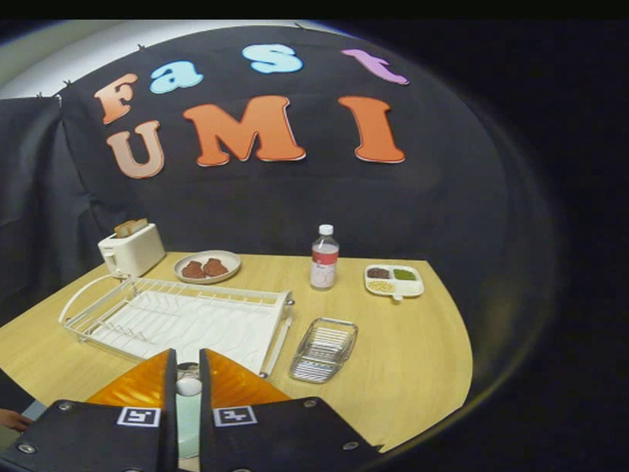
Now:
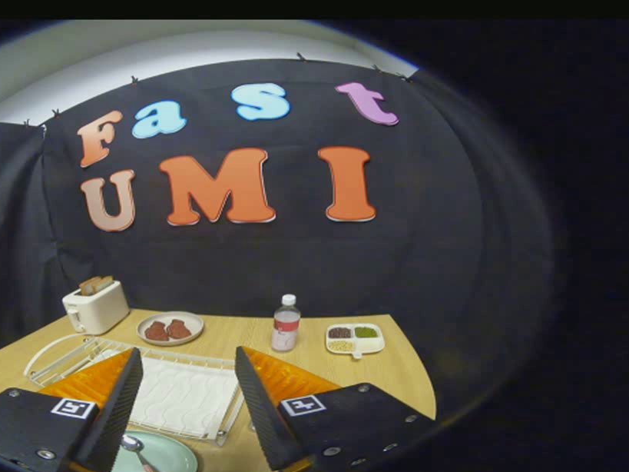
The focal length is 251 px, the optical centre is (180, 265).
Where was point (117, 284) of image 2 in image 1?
[151, 226]
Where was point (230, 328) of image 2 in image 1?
[268, 264]
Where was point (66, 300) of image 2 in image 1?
[102, 244]
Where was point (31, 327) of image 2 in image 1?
[69, 278]
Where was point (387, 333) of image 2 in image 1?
[425, 277]
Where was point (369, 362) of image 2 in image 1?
[409, 306]
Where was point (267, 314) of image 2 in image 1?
[304, 253]
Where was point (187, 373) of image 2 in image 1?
[225, 309]
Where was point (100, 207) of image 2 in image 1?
[128, 157]
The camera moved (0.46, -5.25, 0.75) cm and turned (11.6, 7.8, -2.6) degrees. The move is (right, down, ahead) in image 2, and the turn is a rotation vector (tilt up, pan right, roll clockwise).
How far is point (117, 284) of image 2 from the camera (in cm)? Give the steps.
In image 1: (151, 226)
Lens distortion: small
Corrected for the turn = (151, 226) rotated by (-11.6, -7.8, 2.6) degrees = (117, 275)
Parallax in y = 275 - 284 = -9 px, too small to triangulate
Depth: about 82.1 cm
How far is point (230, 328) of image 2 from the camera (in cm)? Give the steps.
In image 1: (268, 264)
Lens distortion: too large to triangulate
Depth: about 70.8 cm
